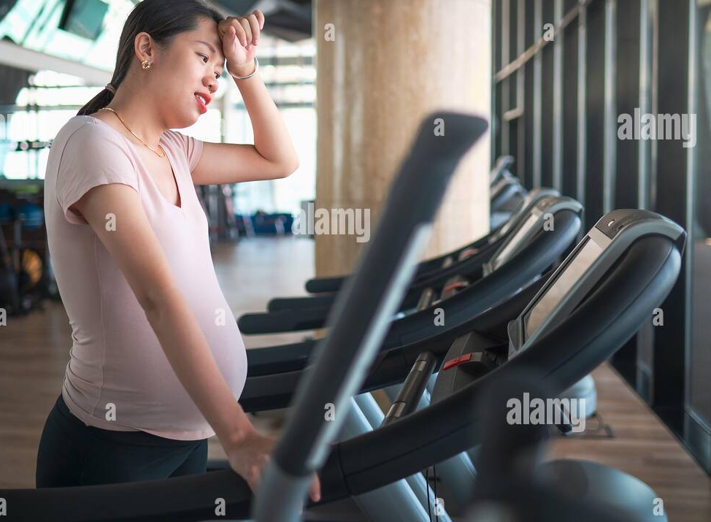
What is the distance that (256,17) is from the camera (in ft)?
4.07

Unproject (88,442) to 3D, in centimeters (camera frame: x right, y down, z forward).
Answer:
(-39, 26, 117)

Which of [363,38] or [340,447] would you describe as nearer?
[340,447]

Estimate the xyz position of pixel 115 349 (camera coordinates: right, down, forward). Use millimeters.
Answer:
(-336, 124, 1133)

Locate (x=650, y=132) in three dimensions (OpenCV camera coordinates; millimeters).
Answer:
(1470, -642, 4118)

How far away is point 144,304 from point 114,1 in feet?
36.8

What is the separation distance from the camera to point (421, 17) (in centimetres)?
408

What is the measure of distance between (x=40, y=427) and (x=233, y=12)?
10965 mm

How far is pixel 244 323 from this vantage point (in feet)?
7.61

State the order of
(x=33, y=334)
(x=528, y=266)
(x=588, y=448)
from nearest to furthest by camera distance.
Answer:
(x=528, y=266), (x=588, y=448), (x=33, y=334)

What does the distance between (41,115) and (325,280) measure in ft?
25.7

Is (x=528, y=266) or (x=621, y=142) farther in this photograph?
(x=621, y=142)

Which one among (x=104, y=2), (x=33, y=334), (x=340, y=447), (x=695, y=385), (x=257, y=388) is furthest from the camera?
(x=104, y=2)

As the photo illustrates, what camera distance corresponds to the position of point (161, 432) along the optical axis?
1171 millimetres

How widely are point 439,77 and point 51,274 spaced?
501 centimetres

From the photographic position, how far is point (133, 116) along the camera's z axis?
3.89ft

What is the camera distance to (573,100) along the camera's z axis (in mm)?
5818

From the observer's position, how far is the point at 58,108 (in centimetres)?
1017

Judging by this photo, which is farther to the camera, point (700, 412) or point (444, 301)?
point (700, 412)

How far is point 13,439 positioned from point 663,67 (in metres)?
3.44

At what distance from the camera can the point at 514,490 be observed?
537mm

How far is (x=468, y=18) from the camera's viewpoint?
4.17 meters

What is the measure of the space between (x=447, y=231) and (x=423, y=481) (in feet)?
8.56
